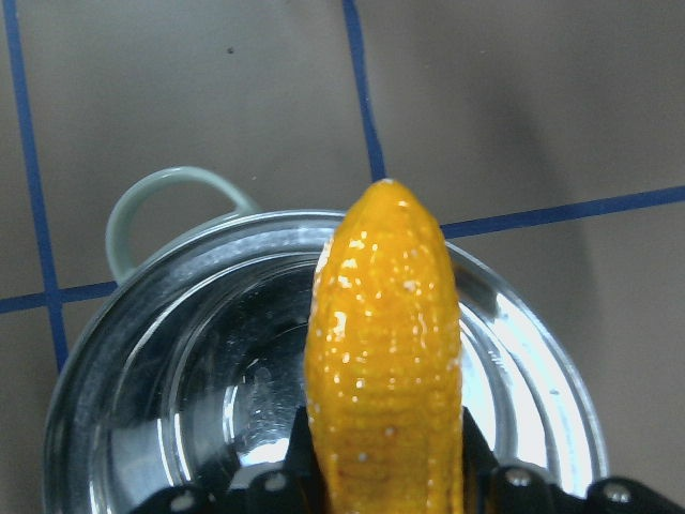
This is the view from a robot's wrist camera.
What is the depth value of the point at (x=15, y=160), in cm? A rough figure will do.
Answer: 35 cm.
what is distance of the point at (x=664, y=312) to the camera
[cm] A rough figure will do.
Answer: 31 cm.
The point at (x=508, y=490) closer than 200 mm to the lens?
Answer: Yes.
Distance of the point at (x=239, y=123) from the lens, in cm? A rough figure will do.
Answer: 33 cm.
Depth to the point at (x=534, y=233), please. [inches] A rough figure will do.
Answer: 13 in.
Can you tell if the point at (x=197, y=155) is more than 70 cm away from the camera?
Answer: No.
